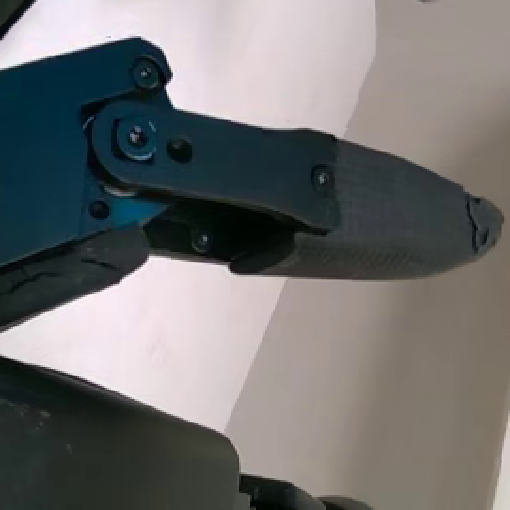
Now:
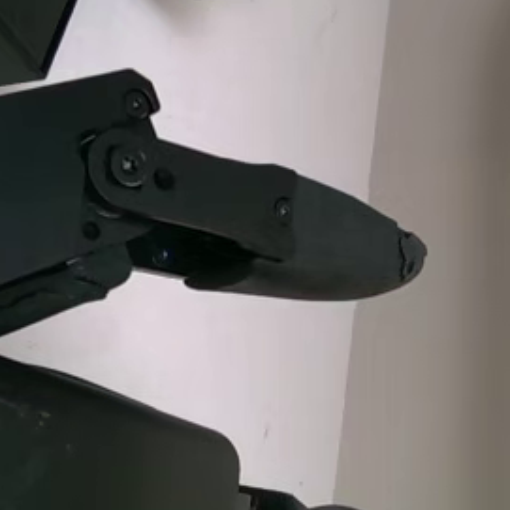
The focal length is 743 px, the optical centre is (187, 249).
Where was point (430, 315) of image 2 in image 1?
[306, 425]
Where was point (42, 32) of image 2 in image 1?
out of view
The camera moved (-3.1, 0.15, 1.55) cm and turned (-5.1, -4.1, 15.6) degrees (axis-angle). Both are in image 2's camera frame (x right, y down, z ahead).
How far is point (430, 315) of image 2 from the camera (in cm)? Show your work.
Match in image 1: (306, 425)
Lens distortion: small
With the camera's turn undone = (306, 425) rotated by (5.1, 4.1, -15.6) degrees = (393, 314)
Shift in x = 393 - 430 = -37 px
Pixels from centre = 393 - 187 = 206 px
Depth = (focal length * move right - pixels from centre * move ahead) / shift = (743 * (-3.1) - 206 * 1.55) / (-37) = (-2303.3 - 319.3) / (-37) = -2622.6 / (-37) = 70.9 cm
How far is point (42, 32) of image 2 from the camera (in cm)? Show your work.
Match in image 1: out of view, so can't triangulate
Estimated depth ~ 23.5 cm
